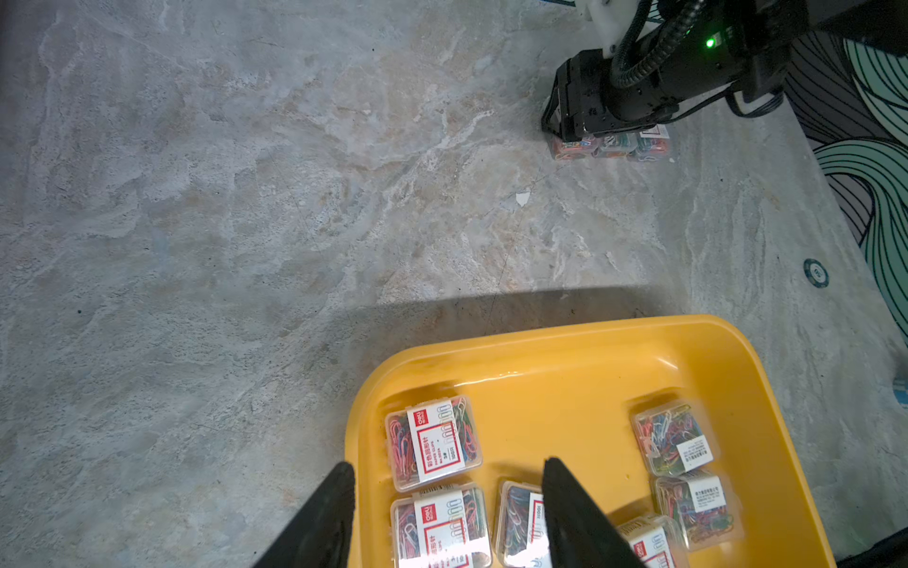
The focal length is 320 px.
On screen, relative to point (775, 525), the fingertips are higher.
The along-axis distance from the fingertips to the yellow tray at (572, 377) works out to 173mm.
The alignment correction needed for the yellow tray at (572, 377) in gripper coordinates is 119mm to the right and 119mm down.
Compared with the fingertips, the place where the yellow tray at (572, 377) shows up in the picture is higher.
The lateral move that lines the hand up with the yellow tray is 119mm to the right.
